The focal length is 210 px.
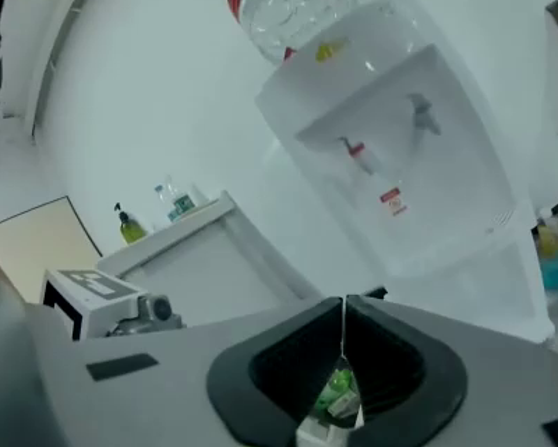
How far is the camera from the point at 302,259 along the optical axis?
2.570 feet

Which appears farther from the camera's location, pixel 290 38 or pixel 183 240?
pixel 183 240

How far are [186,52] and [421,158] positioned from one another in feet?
3.044

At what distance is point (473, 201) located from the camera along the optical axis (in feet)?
0.794

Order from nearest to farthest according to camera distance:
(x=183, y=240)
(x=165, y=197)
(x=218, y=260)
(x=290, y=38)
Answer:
1. (x=290, y=38)
2. (x=183, y=240)
3. (x=218, y=260)
4. (x=165, y=197)

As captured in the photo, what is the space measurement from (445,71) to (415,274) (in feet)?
1.062

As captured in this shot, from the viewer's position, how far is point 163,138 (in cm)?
85.9

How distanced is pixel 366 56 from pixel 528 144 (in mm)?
652

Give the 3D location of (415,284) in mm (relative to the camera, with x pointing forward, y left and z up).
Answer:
(315, -228, -115)

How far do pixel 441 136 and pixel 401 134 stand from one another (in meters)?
0.063

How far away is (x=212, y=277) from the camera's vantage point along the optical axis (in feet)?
2.297

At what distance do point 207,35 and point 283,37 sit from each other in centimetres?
55.2

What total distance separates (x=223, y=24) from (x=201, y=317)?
96.2cm

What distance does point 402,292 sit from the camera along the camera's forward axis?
337 millimetres

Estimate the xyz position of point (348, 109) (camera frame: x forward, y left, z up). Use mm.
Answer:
(265, -93, 165)

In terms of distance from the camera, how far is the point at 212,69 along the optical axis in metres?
0.659

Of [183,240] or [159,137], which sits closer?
[183,240]

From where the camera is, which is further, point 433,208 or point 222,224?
point 222,224

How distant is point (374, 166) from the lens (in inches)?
10.20

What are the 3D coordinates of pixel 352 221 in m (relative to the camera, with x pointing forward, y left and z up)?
(0.329, -0.117, 0.001)

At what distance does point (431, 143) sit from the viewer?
0.793 feet

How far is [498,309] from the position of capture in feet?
0.998

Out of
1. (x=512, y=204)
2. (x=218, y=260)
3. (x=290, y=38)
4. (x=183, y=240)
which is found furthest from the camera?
(x=218, y=260)
